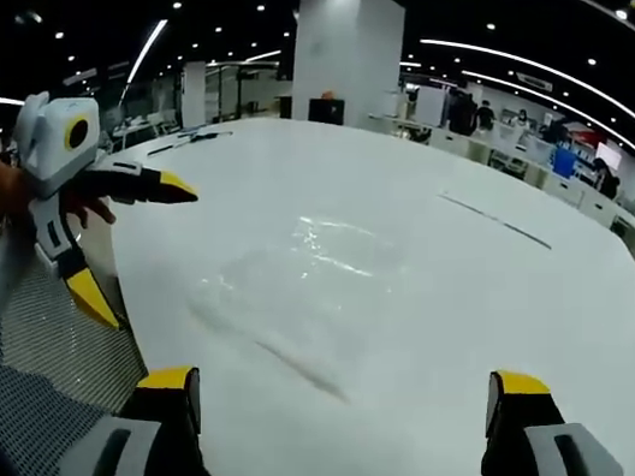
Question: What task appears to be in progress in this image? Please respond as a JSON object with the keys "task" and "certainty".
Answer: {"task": "manipulating items on a white tabletop with hand-held grippers; the exact goal is unclear", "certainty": "low"}

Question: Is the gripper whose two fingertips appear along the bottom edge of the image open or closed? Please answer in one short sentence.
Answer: The gripper is open.

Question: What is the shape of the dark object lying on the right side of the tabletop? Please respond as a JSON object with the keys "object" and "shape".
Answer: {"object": "dark object on the right side of the tabletop", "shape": "long, thin and straight, like a rod"}

Question: The white pillar at (342, 57) to the spot at pixel (265, 247), how far in centimetres?
Answer: I'd say 299.2 cm.

